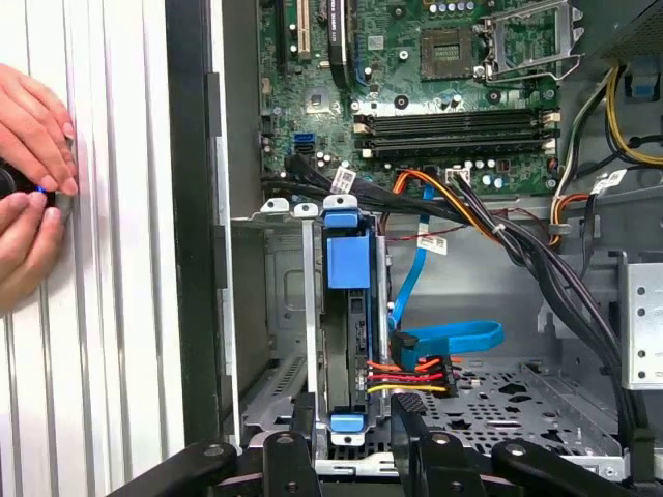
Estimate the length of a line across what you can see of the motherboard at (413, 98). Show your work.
Physical span ≈ 24.4 cm
Endpoints: (261, 98), (556, 98)
Span in the image = 556 − 261 = 295 px
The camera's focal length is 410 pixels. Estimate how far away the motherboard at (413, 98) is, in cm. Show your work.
Distance from the camera = focal length × physical span ÷ span in the image = 410 × 24.4 ÷ 295 = 33.9 cm
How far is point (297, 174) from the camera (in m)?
0.31
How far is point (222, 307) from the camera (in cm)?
20.9
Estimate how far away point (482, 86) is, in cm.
33.6
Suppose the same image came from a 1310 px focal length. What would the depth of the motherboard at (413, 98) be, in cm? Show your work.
Distance from the camera = focal length × physical span ÷ span in the image = 1310 × 24.4 ÷ 295 = 108.4 cm
